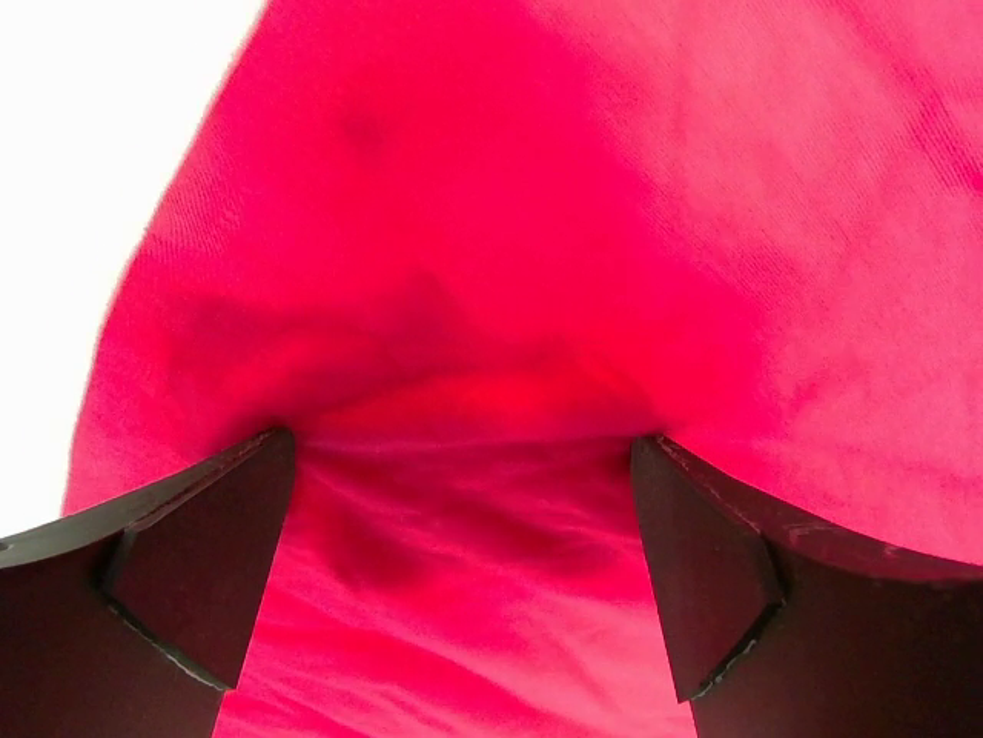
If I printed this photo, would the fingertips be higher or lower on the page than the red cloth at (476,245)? lower
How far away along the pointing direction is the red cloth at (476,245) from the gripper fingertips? 1.5 cm
